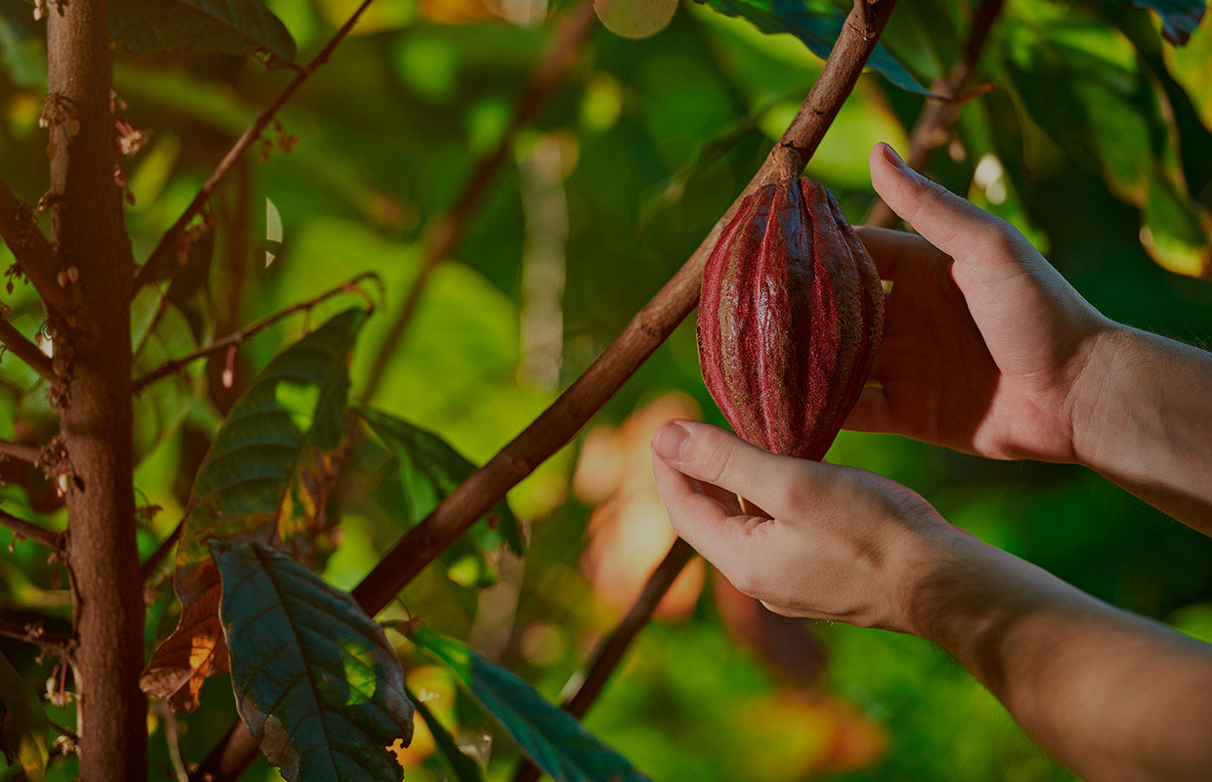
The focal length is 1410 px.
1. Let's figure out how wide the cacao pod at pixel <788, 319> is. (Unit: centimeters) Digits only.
9
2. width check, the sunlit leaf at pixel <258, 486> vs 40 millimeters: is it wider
yes
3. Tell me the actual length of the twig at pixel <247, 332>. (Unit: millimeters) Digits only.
157
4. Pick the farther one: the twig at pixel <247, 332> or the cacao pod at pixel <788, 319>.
twig
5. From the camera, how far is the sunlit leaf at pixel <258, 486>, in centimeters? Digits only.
82
